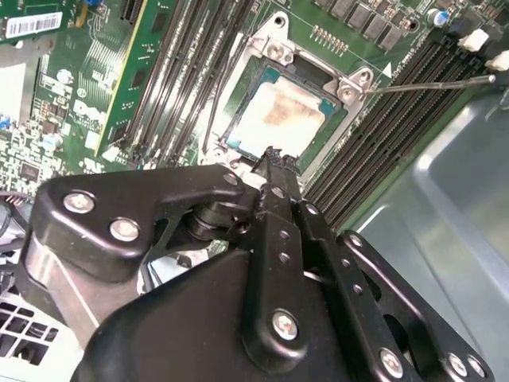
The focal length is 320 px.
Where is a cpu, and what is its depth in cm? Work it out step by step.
Pixel: (278, 118)
Opposite edges: (257, 157), (301, 88)
Size in the image = sqrt((301 - 257)^2 + (157 - 88)^2) = 82 px
Actual size: about 4.8 cm
Distance from the camera = focal length * actual size / size in the image = 320 * 4.8 / 82 = 18.7 cm
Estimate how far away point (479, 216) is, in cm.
15.4
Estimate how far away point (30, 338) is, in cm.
22.2
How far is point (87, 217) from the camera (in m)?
0.066
